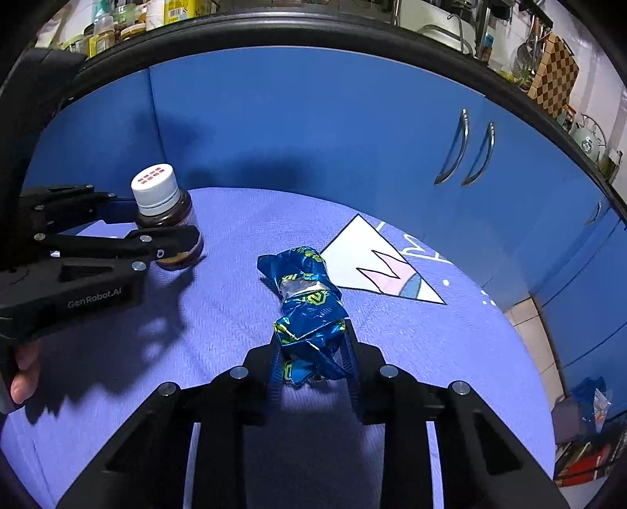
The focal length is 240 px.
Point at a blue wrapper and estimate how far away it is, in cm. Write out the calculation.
Location: (310, 327)
Opposite edges: (274, 323), (343, 307)
Size in pixels = √((343 − 274)² + (323 − 307)²) = 71 px
Actual size ≈ 3.1 cm
Distance = focal length × actual size / size in pixels = 240 × 3.1 / 71 = 10.5 cm
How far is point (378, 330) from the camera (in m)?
0.149
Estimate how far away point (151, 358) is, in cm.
11.8
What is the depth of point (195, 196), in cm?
21.4
